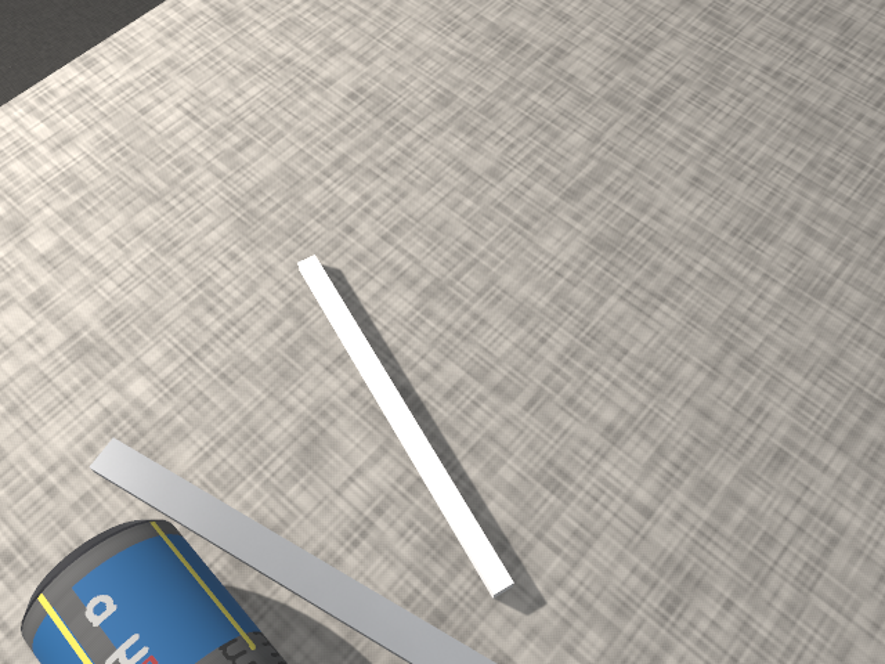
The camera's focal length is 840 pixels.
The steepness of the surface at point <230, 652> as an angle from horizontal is 41 deg.
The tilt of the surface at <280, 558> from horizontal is 0 deg.
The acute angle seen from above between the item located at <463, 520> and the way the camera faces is 30 deg.
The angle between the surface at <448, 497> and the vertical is 89 deg.
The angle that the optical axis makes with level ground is 60 deg.
